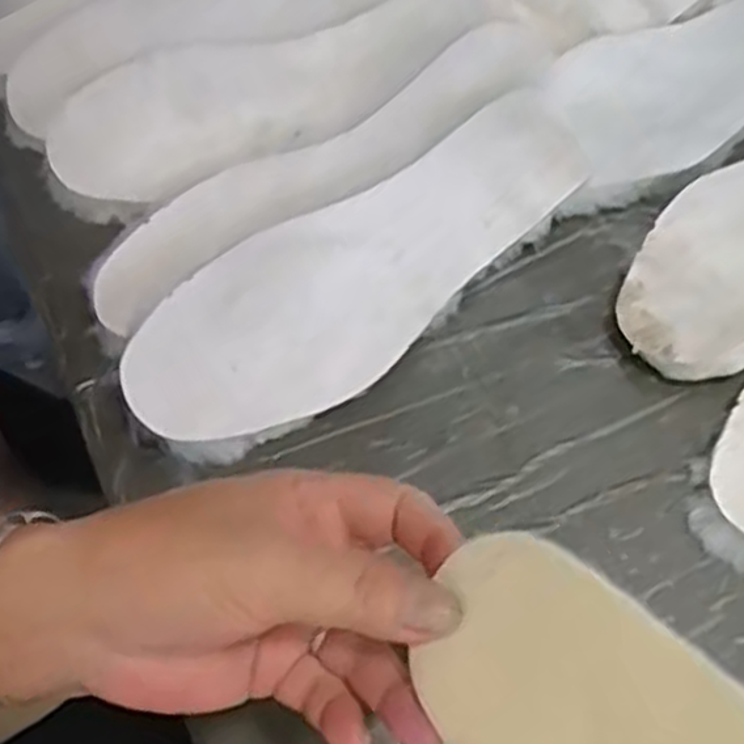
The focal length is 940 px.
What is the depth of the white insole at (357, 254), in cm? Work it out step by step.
Endpoints: (133, 412), (585, 160)
True size ~ 25.3 cm
Size in pixels = sqrt((585 - 133)**2 + (412 - 160)**2) = 518 px
Distance from the camera = focal length * true size / size in pixels = 940 * 25.3 / 518 = 45.9 cm
